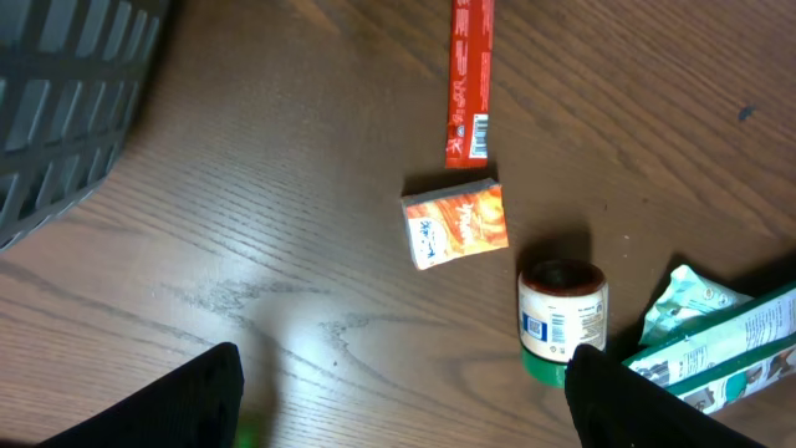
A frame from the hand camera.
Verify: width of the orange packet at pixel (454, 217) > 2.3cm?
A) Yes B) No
A)
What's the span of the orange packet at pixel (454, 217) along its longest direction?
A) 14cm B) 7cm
B)
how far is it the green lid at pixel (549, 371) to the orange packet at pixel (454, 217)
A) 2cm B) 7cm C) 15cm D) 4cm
C)
